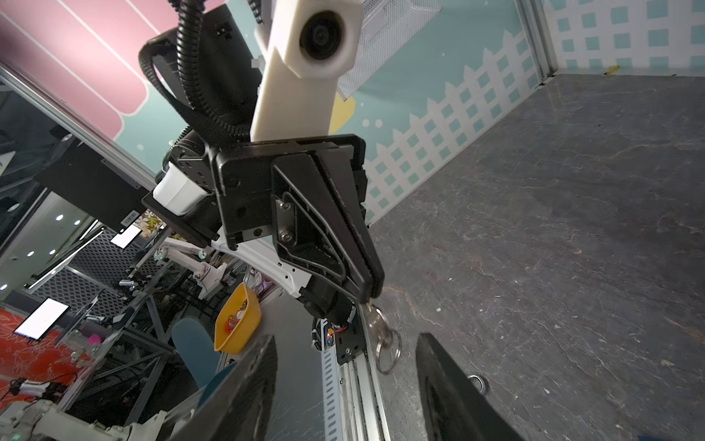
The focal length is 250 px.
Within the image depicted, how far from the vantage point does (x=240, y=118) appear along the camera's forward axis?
0.186m

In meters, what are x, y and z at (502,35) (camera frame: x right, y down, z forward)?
(0.414, -0.436, 0.652)

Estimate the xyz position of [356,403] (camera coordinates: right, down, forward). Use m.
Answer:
(0.017, 0.319, 0.437)

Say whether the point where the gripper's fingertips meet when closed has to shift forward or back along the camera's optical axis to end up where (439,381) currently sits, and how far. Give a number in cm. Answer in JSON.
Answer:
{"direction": "back", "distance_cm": 2.1}

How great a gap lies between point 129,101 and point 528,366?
3.043 ft

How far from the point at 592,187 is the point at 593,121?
169mm

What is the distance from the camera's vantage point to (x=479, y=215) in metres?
0.519

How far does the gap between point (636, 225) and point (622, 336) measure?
150 millimetres

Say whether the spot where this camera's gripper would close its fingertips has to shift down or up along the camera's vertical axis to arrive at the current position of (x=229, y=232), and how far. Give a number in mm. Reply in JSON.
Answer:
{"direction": "up", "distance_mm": 38}

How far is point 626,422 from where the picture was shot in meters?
0.245

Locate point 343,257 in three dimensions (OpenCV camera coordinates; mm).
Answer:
(-1, 20, 111)

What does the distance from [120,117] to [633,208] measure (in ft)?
3.377

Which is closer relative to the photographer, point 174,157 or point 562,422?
point 174,157

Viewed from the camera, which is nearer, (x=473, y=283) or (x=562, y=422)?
(x=562, y=422)

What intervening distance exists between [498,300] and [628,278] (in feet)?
0.490

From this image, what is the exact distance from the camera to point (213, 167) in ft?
0.435

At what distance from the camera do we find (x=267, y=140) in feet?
0.472

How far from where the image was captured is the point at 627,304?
29.5 cm

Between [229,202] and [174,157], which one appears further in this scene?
[174,157]

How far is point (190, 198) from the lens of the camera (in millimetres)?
285

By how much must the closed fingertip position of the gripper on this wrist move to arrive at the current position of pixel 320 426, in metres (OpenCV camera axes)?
(-0.046, 0.318, 0.356)

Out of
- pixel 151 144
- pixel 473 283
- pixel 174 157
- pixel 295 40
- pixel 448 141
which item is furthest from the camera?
pixel 448 141

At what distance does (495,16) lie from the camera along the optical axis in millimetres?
632

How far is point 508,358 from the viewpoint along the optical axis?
0.338 m

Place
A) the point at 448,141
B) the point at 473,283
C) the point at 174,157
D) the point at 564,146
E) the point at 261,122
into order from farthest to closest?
1. the point at 448,141
2. the point at 564,146
3. the point at 473,283
4. the point at 174,157
5. the point at 261,122

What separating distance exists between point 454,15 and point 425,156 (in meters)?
0.335

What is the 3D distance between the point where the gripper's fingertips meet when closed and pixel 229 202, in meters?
0.095
